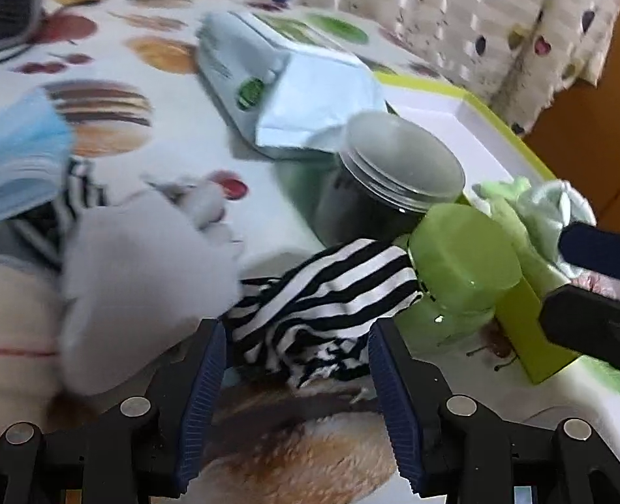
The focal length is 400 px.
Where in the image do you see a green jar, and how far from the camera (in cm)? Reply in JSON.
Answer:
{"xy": [465, 257], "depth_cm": 15.6}

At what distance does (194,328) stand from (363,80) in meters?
0.193

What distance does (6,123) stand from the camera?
12.3cm

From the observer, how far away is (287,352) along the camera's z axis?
0.145m

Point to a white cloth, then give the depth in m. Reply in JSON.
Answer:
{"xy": [139, 277], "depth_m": 0.119}

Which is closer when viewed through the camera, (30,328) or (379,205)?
(30,328)

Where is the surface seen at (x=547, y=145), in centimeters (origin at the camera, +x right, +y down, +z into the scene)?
(65.7, -28.0, 93.7)

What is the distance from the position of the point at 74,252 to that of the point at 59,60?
0.257 meters

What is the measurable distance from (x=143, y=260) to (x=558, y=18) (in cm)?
101.9

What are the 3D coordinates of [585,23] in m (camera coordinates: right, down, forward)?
(0.655, -0.516, 0.664)

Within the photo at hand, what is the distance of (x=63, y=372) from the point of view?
0.105m

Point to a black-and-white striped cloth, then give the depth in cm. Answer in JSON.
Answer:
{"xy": [322, 303], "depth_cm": 14.7}

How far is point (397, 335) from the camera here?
109 millimetres

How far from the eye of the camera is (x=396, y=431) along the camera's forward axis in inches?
3.37

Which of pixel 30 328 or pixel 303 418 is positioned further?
pixel 303 418

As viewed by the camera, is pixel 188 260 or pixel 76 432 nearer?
pixel 76 432

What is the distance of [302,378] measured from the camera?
0.156 metres

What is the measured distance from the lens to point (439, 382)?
0.089 meters

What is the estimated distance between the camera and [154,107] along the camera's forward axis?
25.3 cm

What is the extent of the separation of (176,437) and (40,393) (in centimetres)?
5.7
